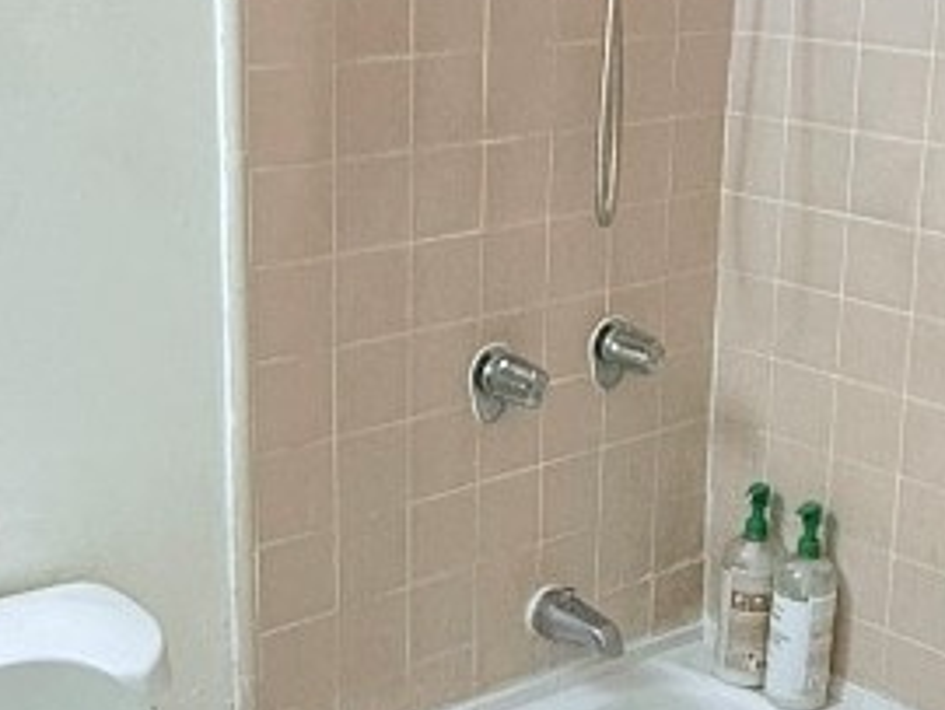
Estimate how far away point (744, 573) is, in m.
2.318
